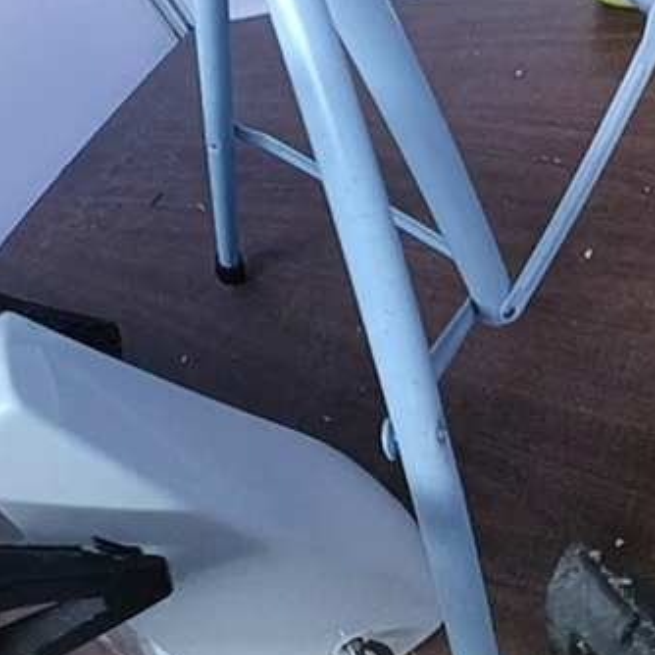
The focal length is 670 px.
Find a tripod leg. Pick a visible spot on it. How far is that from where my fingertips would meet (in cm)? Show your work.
Where the fingertips would meet: pixel (267, 594), depth ≈ 9.2 cm
Tripod leg: pixel (336, 126), depth ≈ 14.3 cm
Ahead = object depth - fingertip depth = 14.3 - 9.2 = 5.1 cm
Right of the fingertips ≈ 1.6 cm
Down from the fingertips ≈ -7.9 cm
Distance = sqrt(ahead^2 + right^2 + down^2) = sqrt(5.1^2 + 1.6^2 + (-7.9)^2) = 9.5 cm
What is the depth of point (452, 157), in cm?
22.7
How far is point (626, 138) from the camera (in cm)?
35.0
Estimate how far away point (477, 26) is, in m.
0.510
